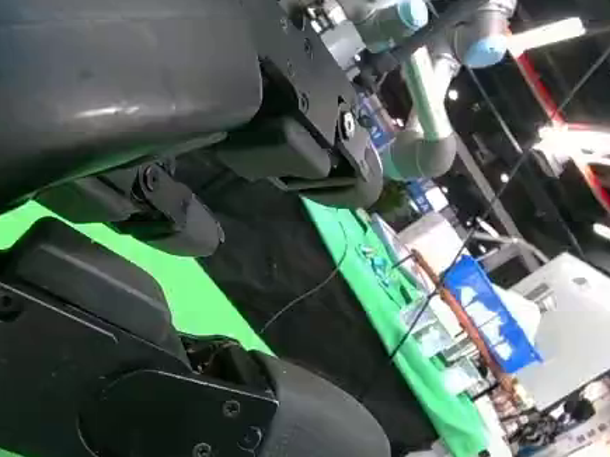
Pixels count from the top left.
From the image, estimate how long the blue crate at pixel (x=469, y=283) really is. Use millimetres. -> 224 mm
I'm curious how wide the blue crate at pixel (x=469, y=283) is. Use millimetres. -> 63 mm
How far is the blue crate at pixel (x=469, y=283) from me, looking through this camera in millimetres? -> 1034 mm
